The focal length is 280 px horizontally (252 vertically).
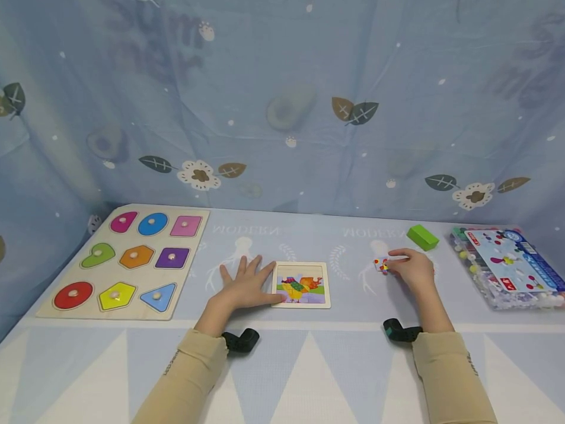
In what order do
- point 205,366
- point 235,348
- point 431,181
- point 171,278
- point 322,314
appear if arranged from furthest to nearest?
1. point 431,181
2. point 171,278
3. point 322,314
4. point 235,348
5. point 205,366

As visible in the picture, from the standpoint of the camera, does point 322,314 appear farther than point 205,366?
Yes

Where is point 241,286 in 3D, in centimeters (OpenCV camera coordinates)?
(-6.7, 13.6, 46.4)

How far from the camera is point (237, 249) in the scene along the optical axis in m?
0.608

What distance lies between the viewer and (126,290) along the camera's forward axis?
20.51 inches

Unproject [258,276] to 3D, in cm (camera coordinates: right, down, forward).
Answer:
(-4.4, 13.1, 51.8)

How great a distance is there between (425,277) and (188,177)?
21.05 inches

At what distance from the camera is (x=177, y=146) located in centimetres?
58.8

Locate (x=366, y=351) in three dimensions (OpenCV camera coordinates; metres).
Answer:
(0.135, 0.250, 0.446)

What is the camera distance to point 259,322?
0.481 m

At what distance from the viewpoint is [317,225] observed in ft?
2.215

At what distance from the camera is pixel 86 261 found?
22.53 inches

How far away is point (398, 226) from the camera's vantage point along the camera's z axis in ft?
2.205

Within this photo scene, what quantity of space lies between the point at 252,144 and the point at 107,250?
383mm

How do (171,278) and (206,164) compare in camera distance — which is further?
(206,164)

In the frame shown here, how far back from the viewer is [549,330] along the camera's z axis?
0.475m

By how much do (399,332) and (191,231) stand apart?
46.8 cm

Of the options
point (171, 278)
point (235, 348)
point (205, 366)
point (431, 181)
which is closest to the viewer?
point (205, 366)

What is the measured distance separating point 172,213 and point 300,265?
0.339 meters

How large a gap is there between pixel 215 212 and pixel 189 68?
13.63 inches

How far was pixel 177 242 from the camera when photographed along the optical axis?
615mm

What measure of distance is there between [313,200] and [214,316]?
368mm

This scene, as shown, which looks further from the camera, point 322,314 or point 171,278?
point 171,278
